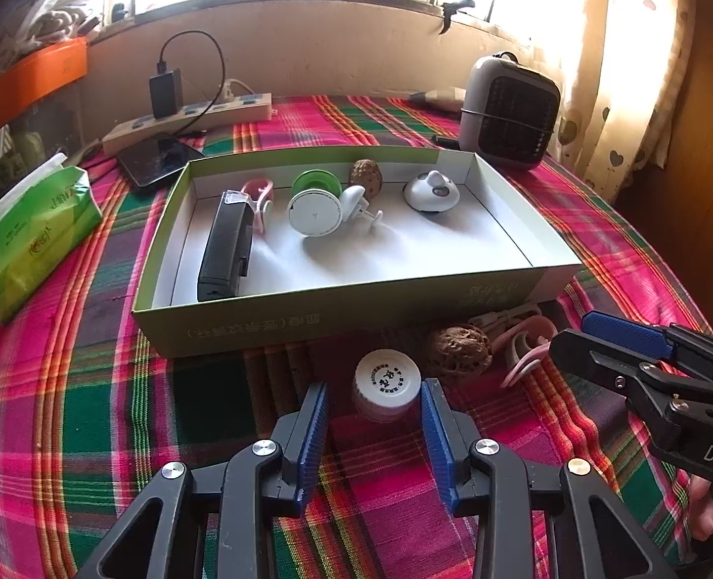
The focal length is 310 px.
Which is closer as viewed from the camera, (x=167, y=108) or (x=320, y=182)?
(x=320, y=182)

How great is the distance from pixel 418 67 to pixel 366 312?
596mm

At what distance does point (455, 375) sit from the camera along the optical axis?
12.3cm

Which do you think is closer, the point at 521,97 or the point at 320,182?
the point at 320,182

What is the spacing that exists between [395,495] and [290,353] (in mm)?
78

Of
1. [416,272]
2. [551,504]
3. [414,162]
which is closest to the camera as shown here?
[551,504]

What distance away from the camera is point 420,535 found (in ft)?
0.295

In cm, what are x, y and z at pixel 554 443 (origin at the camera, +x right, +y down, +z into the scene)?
(9.6, 7.4, 11.6)

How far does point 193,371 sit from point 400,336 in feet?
0.337

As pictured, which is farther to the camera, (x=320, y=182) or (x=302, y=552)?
(x=320, y=182)

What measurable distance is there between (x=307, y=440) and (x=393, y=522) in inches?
2.12

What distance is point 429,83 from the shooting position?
533 millimetres

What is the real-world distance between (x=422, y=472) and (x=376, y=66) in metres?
0.628

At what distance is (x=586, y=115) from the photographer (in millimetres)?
372

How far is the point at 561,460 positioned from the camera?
0.359ft

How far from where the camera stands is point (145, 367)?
0.126 meters

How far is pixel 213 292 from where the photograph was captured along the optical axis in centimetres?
13.1

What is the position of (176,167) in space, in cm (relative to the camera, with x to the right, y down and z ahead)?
(-17.2, -11.8, 24.4)

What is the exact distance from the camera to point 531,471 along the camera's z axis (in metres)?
0.064

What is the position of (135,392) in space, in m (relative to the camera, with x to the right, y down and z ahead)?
(-0.107, 0.047, 0.116)

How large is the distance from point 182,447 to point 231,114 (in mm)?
389

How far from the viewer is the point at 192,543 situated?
0.159ft

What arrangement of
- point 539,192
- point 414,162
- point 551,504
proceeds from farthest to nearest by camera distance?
point 539,192 → point 414,162 → point 551,504
